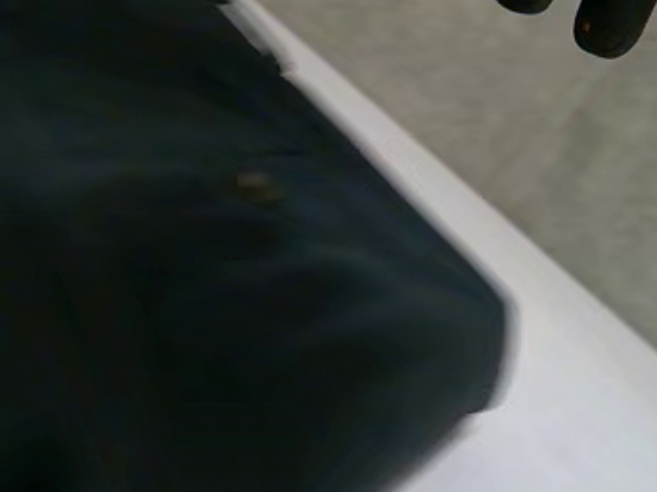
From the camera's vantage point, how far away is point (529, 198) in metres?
0.722

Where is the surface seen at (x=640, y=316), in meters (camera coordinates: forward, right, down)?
(0.679, 0.275, 0.062)

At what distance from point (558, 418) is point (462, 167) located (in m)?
0.390

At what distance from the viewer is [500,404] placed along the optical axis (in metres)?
0.370

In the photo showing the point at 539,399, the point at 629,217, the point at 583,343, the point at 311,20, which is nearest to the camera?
the point at 539,399

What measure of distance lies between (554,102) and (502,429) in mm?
436

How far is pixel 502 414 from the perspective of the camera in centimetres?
36.4

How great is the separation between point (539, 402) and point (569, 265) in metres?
0.331

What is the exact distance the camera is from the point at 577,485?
35.4cm

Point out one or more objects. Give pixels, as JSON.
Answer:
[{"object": "cloth", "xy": [165, 343]}]

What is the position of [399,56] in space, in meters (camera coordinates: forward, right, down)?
(0.782, 0.073, -0.197)

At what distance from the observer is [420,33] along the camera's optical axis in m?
0.768

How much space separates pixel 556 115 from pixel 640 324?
0.202 m

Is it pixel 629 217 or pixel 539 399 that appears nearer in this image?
pixel 539 399

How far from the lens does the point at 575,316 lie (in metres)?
0.595

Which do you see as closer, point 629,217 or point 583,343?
point 583,343

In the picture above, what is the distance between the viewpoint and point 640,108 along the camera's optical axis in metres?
0.670

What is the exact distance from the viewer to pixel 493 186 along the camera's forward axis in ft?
2.429
